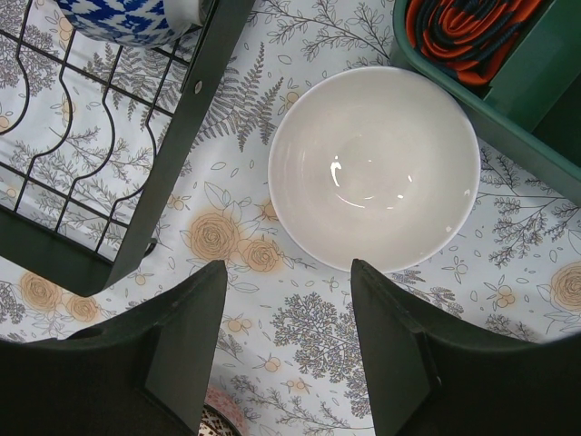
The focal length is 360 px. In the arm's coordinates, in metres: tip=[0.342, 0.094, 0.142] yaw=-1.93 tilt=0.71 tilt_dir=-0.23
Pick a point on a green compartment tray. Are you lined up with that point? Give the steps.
Green compartment tray: at (547, 152)
Going straight down, the gripper lands at: (300, 236)
Offset right in the picture: about 0.119 m
Offset up in the picture: about 0.049 m
Picture right, in the arm's axes = (cos(yaw), sin(yaw)) = (cos(-1.93), sin(-1.93)) = (-0.352, -0.936)
Picture up, in the arm's axes = (-sin(yaw), cos(yaw)) = (0.936, -0.352)
Move = offset right * picture right + offset up * picture up = 0.119 * (-0.352, -0.936) + 0.049 * (0.936, -0.352) = (0.004, -0.129) m
Goal = tip + move = (0.342, 0.094) + (0.004, -0.129) = (0.346, -0.035) m
Length of the move = sqrt(0.004^2 + (-0.129)^2) = 0.129 m
Lined up (within 0.02 m)? 0.129 >= 0.02, so no
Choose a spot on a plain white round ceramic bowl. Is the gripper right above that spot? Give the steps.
Plain white round ceramic bowl: at (374, 163)
Going straight down, the gripper lands at: (300, 236)
Offset right in the picture: about 0.048 m
Offset up in the picture: about 0.043 m
Picture right, in the arm's axes = (cos(yaw), sin(yaw)) = (cos(-1.93), sin(-1.93)) = (-0.352, -0.936)
Picture up, in the arm's axes = (-sin(yaw), cos(yaw)) = (0.936, -0.352)
Move = offset right * picture right + offset up * picture up = 0.048 * (-0.352, -0.936) + 0.043 * (0.936, -0.352) = (0.023, -0.060) m
Goal = tip + move = (0.342, 0.094) + (0.023, -0.060) = (0.365, 0.034) m
Length of the move = sqrt(0.023^2 + (-0.060)^2) = 0.064 m
Lined up (within 0.02 m)? 0.064 >= 0.02, so no
